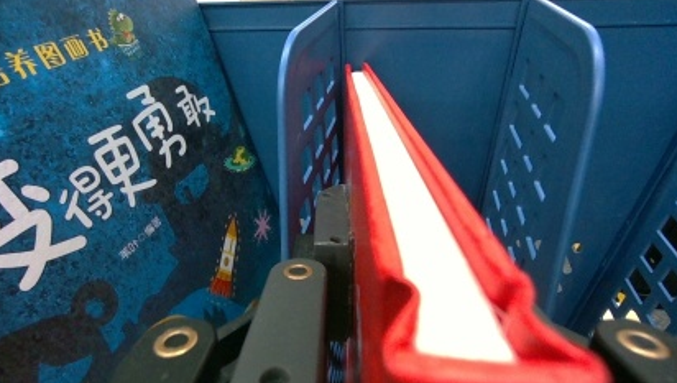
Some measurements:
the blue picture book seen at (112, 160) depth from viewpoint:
0.13 metres
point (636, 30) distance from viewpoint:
0.15 metres
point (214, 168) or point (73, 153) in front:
point (73, 153)
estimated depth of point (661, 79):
0.16 metres
